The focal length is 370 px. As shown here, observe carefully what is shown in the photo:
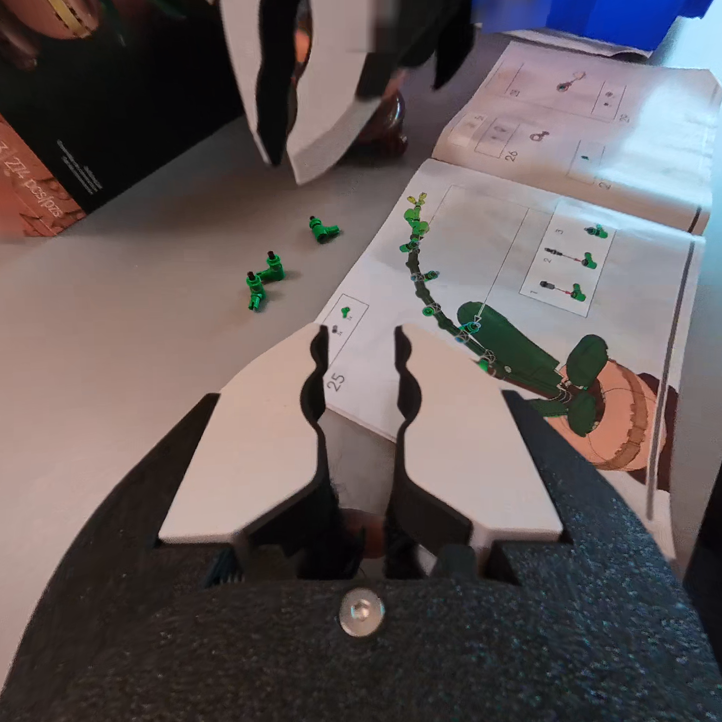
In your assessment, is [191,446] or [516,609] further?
[191,446]

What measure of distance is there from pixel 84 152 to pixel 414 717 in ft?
1.005

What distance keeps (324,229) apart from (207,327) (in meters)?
0.090

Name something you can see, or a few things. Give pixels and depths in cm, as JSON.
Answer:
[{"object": "desk", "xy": [61, 341], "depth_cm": 20.3}, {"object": "booklet", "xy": [518, 245], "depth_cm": 22.4}]

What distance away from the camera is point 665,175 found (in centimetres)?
24.6

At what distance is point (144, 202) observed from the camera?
0.253 m

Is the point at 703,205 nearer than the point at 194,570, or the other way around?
the point at 194,570

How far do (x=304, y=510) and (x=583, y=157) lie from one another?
301mm

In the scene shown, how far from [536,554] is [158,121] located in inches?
12.56

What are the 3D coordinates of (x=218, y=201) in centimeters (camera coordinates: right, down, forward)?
(-9.8, -10.9, 25.2)

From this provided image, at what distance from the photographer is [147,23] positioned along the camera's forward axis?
0.706 feet

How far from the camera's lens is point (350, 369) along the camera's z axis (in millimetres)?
190

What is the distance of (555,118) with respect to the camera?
0.922 feet

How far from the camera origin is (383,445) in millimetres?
171

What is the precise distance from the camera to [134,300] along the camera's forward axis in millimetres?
214

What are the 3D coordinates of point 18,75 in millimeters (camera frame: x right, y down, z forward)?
(-175, -146, 186)

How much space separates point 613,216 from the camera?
0.231 meters

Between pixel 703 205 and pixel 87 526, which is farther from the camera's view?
pixel 703 205
